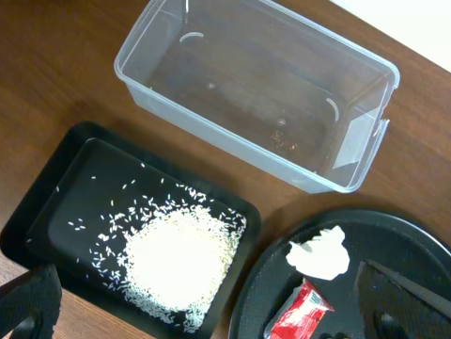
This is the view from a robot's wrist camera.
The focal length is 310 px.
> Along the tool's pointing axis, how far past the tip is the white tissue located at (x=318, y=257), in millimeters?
223 mm or so.
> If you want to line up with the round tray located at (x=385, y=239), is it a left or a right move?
Right, I think.
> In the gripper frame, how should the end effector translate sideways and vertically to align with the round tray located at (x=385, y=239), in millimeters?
The sideways and vertical offset from the gripper's axis to the round tray located at (x=385, y=239) is 249 mm to the right and 206 mm down.
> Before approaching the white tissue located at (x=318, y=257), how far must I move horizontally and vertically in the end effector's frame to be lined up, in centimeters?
Move the gripper 13.5 cm to the right and 19.2 cm down.
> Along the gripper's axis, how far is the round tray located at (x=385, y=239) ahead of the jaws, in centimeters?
About 27.5 cm, forward only.
